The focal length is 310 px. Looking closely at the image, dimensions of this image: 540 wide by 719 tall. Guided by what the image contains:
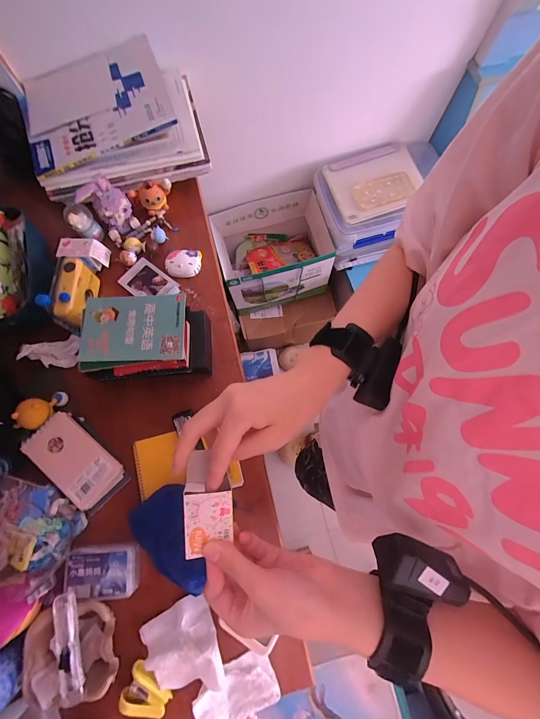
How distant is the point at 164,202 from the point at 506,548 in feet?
2.17

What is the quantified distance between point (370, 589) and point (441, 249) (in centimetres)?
27.9

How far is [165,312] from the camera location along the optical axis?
44.4 centimetres

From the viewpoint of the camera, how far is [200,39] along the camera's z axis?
50.8 cm

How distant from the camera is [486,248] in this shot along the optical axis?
179 mm

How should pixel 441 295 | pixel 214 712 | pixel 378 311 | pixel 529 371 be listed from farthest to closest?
pixel 214 712 > pixel 378 311 > pixel 441 295 > pixel 529 371

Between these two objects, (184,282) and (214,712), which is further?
(184,282)

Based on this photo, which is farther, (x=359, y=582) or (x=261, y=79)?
(x=261, y=79)

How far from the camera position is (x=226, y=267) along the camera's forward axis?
1.15 m

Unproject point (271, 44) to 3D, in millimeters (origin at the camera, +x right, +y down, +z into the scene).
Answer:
(2, -490, 479)

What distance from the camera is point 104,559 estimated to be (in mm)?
421

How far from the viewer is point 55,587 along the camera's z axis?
42.5 centimetres

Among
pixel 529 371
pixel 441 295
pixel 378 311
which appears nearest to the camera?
pixel 529 371

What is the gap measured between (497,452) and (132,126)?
0.69 m

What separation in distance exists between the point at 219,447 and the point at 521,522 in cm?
19.1

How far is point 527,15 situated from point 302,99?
1.602ft

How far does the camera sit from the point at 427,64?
705 mm

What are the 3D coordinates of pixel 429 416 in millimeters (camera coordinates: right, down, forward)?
(116, 42, 225)

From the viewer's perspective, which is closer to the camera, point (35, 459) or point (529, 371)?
point (529, 371)

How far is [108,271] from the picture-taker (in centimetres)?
56.5

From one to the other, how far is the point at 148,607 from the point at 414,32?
1089 millimetres

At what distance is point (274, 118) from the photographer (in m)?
0.70

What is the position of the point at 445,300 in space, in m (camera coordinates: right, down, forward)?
(0.116, -0.039, 0.203)
